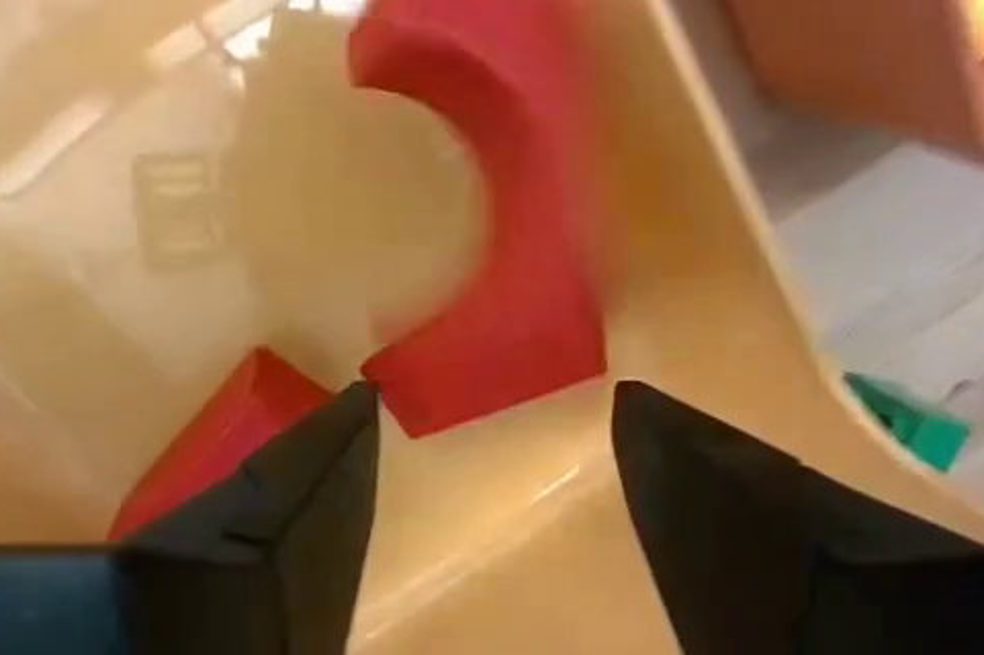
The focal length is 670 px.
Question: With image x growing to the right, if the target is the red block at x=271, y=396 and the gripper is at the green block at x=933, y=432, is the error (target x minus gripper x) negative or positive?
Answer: Negative

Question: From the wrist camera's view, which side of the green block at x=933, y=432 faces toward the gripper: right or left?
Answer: Left

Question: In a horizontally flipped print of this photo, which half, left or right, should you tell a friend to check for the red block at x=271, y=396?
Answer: Right

